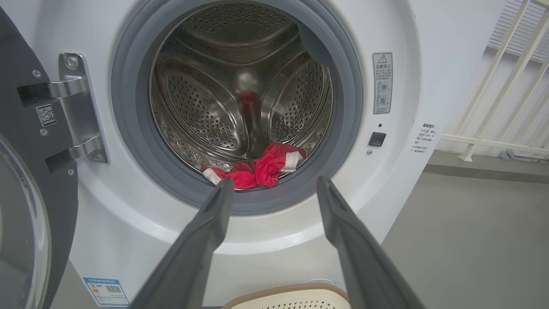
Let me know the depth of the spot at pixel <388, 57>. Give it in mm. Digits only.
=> 271
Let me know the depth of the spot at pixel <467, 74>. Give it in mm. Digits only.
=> 274
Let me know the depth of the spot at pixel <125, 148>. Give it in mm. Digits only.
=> 297
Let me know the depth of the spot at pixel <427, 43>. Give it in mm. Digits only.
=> 250
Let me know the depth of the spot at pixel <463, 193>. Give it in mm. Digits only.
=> 1236
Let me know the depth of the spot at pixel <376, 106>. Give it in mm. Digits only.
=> 305
